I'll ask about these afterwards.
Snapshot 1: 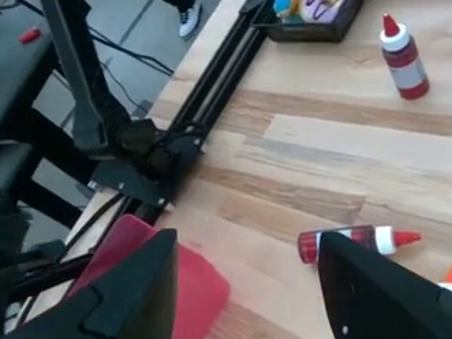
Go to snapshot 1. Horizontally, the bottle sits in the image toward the right.
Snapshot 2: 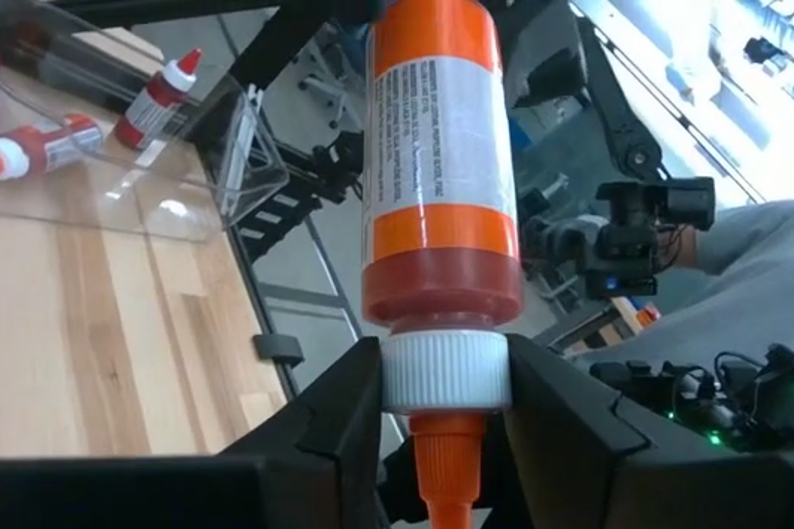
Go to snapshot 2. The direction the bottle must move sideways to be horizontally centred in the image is right.
